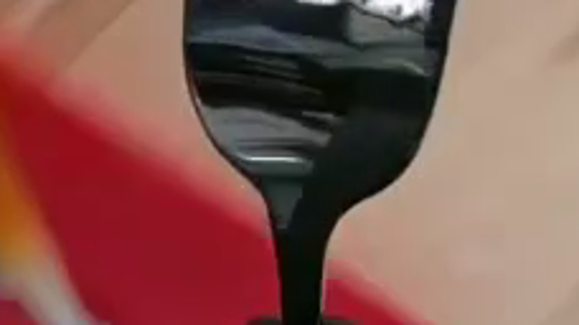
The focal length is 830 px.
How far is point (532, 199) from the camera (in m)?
0.264
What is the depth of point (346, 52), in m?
0.095
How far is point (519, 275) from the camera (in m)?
0.272
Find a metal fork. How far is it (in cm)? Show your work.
Pixel: (313, 54)
Opposite edges: (187, 34), (440, 76)
Size in pixels = √((440 - 187)² + (76 - 34)²) = 256 px
Actual size ≈ 3.0 cm
Depth = focal length · actual size / size in pixels = 830 · 3.0 / 256 = 9.7 cm
